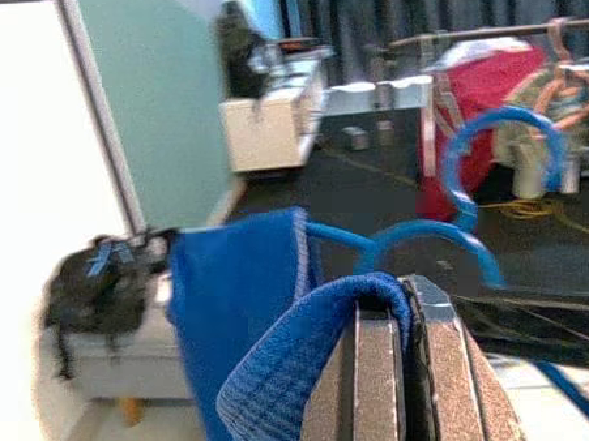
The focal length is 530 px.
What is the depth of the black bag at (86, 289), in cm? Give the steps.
Physical span ≈ 20.6 cm
Edges: (56, 275), (142, 315)
Apparent span = √((142 − 56)² + (315 − 275)²) = 95 px
Distance = focal length × physical span ÷ apparent span = 530 × 20.6 ÷ 95 = 114.9 cm
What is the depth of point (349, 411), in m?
0.072
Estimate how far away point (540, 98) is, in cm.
103.5
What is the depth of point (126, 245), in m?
1.180
